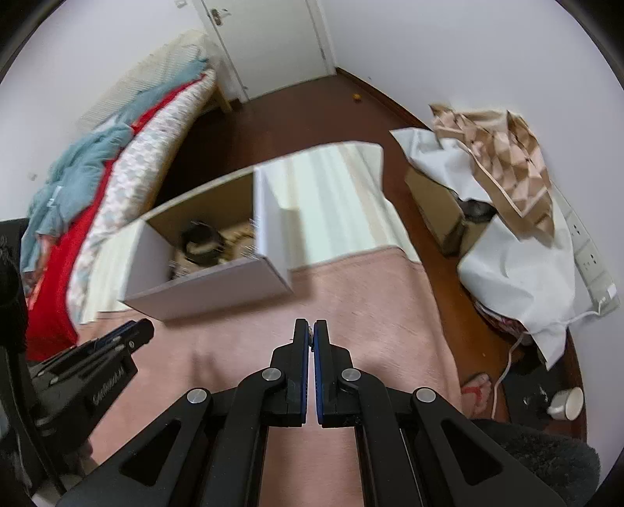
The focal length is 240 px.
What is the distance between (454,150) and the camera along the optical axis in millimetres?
547

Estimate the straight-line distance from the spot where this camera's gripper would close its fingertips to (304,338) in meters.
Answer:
0.025

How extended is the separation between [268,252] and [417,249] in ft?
2.097

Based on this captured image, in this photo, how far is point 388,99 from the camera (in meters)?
1.133

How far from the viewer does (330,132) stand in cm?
116.0

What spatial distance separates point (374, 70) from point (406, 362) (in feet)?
5.280

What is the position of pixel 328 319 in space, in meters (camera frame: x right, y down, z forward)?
(0.017, 0.049, 0.213)

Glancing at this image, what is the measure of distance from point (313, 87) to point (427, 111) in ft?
4.082

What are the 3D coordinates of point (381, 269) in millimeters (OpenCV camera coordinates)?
(68, 4, 224)

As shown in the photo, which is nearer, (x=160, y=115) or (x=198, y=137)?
(x=160, y=115)

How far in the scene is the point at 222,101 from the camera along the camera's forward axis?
1.665 metres

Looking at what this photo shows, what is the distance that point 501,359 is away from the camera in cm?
46.4

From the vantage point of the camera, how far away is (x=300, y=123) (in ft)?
4.234

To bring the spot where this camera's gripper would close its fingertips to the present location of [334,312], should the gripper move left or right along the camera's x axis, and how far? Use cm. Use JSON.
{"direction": "right", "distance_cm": 2.1}

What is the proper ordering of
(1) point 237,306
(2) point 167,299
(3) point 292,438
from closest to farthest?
(3) point 292,438, (2) point 167,299, (1) point 237,306

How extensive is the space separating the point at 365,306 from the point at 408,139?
28.82 inches

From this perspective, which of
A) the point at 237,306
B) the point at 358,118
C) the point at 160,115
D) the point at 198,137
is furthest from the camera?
the point at 198,137

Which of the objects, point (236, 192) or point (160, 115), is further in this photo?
point (160, 115)

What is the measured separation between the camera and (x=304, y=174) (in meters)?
0.323

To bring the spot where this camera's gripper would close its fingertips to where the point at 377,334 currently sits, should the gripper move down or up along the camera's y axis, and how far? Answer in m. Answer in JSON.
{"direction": "down", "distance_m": 0.023}

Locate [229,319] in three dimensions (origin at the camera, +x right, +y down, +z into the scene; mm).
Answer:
(-85, 56, 238)

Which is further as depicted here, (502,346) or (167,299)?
(502,346)

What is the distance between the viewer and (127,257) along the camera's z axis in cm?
34.9

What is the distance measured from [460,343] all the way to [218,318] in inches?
23.54

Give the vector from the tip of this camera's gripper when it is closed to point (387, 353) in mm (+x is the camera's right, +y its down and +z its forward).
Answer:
(63, 37, 56)

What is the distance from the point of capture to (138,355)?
0.242 m

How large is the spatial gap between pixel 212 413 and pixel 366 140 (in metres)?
1.232
